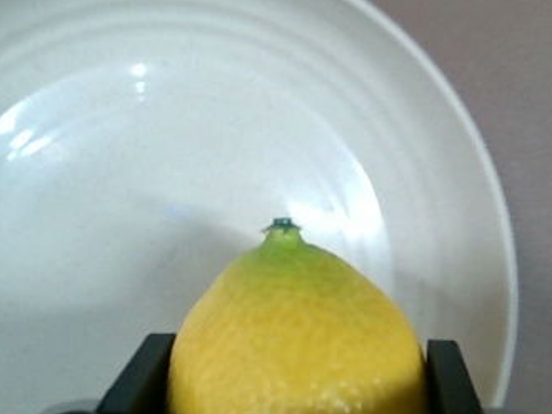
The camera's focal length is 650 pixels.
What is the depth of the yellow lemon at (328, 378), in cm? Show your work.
Actual size ≈ 5.5 cm
Endpoints: (169, 378), (424, 378)
Size in the image = 424 - 169 = 255 px
Depth = focal length × actual size / size in the image = 650 × 5.5 / 255 = 14.0 cm
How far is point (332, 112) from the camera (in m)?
0.194
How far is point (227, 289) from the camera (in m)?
0.151
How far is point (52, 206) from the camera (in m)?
0.178
